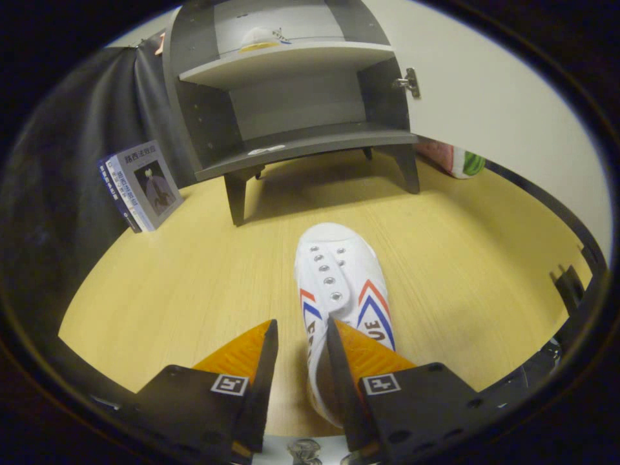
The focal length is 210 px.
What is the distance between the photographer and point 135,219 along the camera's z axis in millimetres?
416

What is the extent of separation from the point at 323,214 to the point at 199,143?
24.0cm

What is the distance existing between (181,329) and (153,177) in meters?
0.458

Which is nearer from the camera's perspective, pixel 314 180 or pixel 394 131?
pixel 394 131

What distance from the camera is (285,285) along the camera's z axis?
0.235 metres

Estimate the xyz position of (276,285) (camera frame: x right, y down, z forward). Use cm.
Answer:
(-4.0, 7.1, 23.7)

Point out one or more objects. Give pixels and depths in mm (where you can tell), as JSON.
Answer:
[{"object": "black cloth wall", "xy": [77, 129]}, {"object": "wooden table", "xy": [181, 284], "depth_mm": 257}]

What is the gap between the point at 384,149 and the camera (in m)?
0.341

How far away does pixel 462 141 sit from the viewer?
17.1cm

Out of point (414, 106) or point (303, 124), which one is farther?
point (303, 124)

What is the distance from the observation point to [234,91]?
0.381 metres

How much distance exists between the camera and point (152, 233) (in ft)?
1.363

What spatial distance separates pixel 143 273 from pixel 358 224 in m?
0.385

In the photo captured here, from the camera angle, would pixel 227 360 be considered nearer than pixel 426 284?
Yes

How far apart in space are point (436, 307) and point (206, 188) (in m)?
0.650

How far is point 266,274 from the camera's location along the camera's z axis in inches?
10.00

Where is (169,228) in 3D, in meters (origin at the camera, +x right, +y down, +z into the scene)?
(-0.329, -0.015, 0.419)

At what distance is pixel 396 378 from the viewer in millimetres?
60
